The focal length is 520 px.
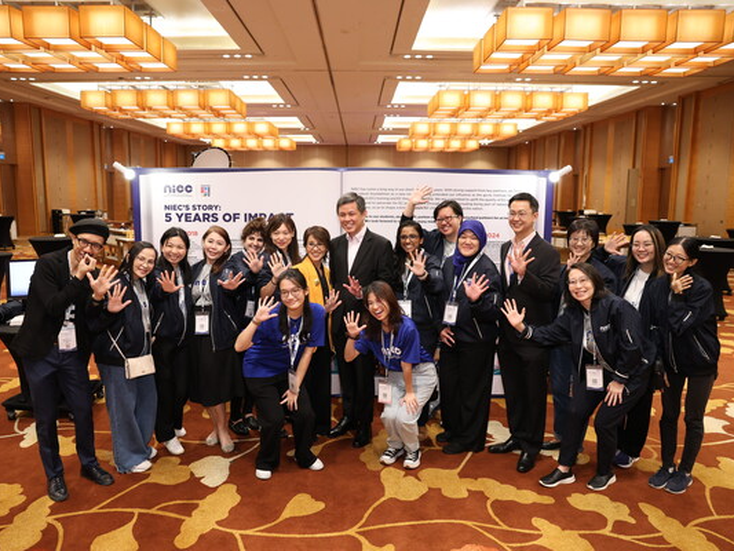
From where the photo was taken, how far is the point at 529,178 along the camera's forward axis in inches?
170

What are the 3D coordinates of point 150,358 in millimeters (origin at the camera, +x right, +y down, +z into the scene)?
(-1283, 494, 3053)

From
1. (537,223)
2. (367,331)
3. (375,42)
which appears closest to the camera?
(367,331)

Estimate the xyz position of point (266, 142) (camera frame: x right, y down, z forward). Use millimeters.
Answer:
(-3846, -5077, 19754)

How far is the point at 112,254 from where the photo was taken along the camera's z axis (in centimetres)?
1250

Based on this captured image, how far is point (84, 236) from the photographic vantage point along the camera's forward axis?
8.62ft

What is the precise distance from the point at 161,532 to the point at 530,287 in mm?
2400

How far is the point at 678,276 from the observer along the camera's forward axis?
285 cm

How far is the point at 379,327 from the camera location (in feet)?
10.5

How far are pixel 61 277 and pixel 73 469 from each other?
1.31 meters

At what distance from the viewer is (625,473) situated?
3254 mm

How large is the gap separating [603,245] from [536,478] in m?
1.65

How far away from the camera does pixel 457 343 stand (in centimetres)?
339

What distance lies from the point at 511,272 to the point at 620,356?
0.79 meters

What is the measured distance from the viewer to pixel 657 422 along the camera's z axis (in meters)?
4.06

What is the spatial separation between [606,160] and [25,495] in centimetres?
1826

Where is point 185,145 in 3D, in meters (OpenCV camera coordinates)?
(-9.19, -6.57, 26.04)

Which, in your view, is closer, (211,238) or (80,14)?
(211,238)

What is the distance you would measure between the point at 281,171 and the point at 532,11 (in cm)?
420

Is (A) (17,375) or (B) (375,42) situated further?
(B) (375,42)

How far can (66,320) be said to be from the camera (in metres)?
2.79

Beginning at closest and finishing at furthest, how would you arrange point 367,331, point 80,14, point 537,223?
point 367,331 → point 537,223 → point 80,14
